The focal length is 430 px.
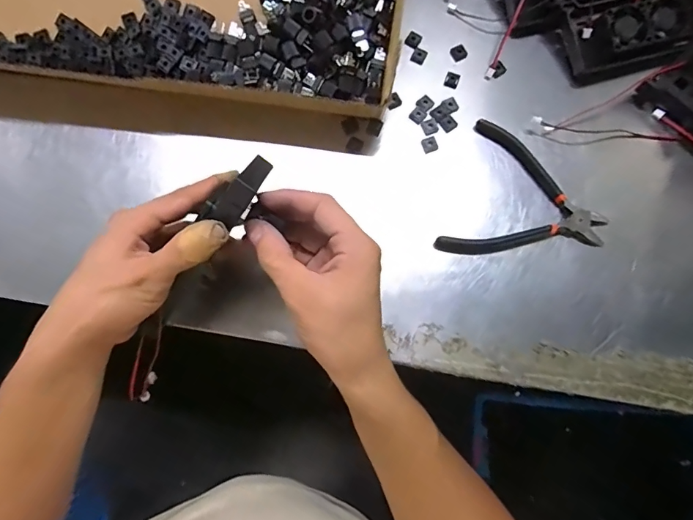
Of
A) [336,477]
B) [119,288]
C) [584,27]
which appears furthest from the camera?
[336,477]

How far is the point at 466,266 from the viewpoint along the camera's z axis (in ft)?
1.26

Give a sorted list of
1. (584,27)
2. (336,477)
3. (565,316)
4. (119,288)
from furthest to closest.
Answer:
(336,477), (584,27), (565,316), (119,288)

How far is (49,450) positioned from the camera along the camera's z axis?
11.57 inches

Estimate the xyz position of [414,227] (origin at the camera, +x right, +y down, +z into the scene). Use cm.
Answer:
(6.2, -3.0, 39.7)

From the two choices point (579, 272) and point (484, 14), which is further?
point (484, 14)

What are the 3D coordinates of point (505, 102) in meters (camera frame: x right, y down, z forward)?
(0.153, -0.153, 0.417)

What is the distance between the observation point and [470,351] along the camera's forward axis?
0.37m

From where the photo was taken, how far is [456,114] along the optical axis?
412mm

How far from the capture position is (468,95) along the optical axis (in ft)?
1.37

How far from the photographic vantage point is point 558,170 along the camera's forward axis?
1.333 feet

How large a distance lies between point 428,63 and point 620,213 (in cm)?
23.0

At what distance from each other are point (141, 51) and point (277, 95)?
14.1 centimetres

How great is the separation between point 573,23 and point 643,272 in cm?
24.6

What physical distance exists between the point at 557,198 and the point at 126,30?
42.5 centimetres

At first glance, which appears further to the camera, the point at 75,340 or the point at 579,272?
the point at 579,272

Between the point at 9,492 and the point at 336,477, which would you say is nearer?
the point at 9,492

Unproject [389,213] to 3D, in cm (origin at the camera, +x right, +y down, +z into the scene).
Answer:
(4.0, -4.3, 40.0)

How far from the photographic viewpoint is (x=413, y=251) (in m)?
0.39

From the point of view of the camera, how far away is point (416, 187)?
404 millimetres

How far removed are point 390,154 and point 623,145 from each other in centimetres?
22.6

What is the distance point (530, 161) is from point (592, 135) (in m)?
0.07

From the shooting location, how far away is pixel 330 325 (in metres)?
0.26
